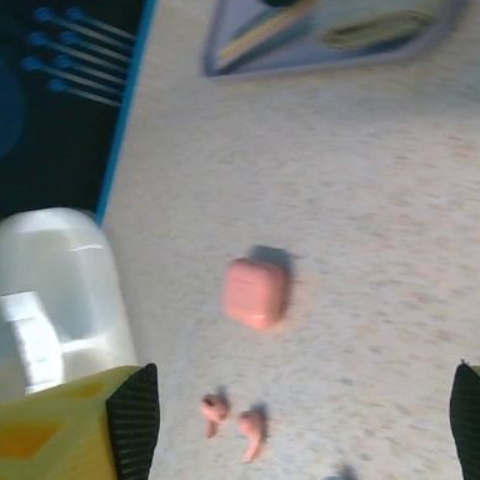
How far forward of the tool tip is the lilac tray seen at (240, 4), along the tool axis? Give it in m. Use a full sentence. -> The forward distance from the fingertips along the approach axis to the lilac tray seen at (240, 4) is 0.436m.
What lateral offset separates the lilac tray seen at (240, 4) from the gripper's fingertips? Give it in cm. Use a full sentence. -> The side offset from the fingertips to the lilac tray seen at (240, 4) works out to 5.7cm to the left.
